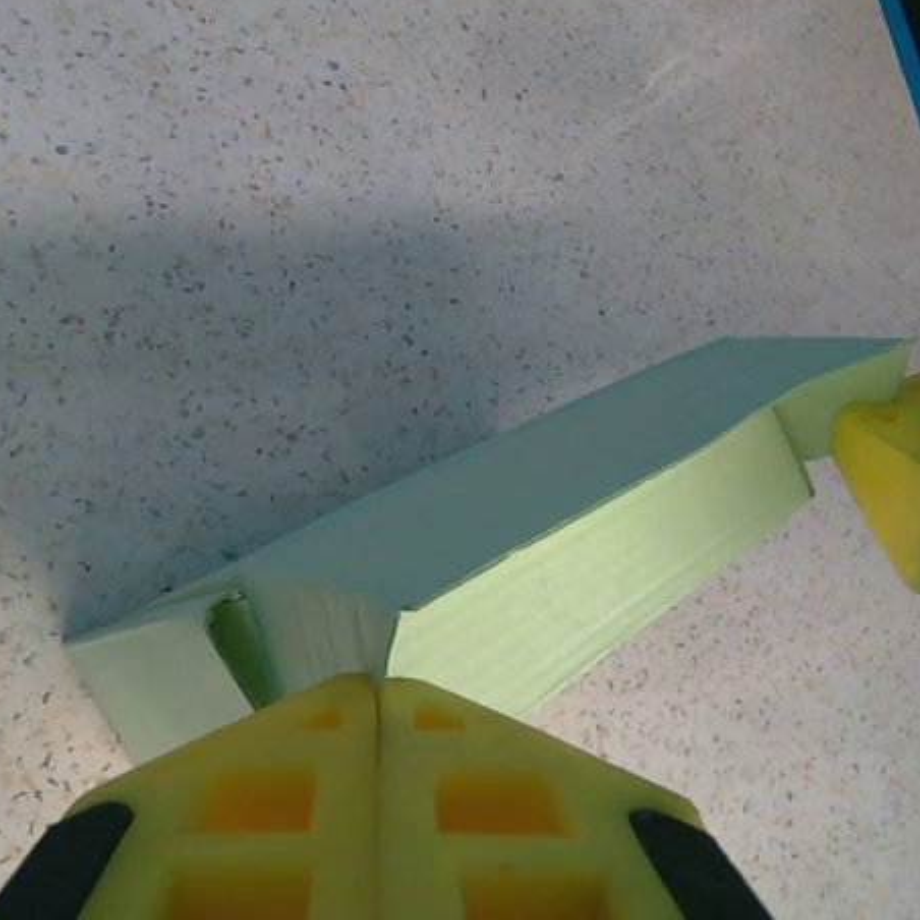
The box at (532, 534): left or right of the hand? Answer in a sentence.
In the photo, the box at (532, 534) is found to the right of the gripper.
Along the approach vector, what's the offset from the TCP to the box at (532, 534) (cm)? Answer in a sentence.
Measured along the approach axis, the fingertips are short of the box at (532, 534) by 4 cm.
